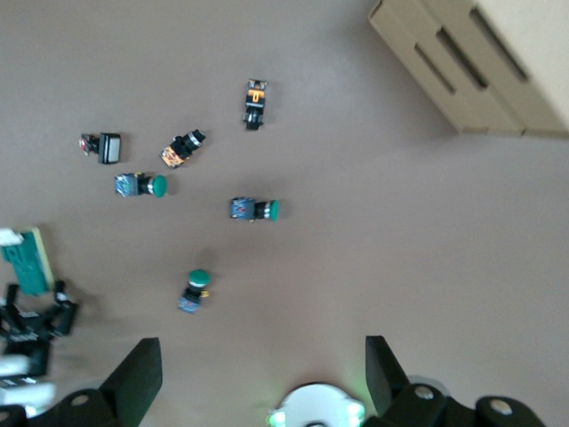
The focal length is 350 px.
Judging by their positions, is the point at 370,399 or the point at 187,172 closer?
the point at 187,172

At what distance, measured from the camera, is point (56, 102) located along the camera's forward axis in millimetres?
580

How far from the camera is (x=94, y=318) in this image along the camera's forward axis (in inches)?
26.98

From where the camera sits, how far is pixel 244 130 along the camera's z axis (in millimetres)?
585

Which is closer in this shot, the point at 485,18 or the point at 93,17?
the point at 485,18

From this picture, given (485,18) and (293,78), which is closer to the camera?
(485,18)

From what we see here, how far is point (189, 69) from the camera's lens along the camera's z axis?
0.563m

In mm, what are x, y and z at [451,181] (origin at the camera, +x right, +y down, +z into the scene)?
(290, -55, 600)

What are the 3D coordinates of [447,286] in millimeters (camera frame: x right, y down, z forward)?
(308, 138, 650)

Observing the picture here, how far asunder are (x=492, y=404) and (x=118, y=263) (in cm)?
67.0

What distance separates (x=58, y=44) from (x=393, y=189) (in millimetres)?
601

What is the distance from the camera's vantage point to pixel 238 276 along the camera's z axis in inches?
25.74

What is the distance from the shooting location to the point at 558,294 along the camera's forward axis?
64.8cm

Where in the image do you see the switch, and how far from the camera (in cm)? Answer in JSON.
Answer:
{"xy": [28, 259], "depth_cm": 61.7}

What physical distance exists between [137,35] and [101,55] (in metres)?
0.068

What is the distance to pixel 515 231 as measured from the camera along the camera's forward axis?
0.619m

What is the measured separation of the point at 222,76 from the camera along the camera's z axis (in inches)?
22.20

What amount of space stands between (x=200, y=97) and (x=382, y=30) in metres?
0.304
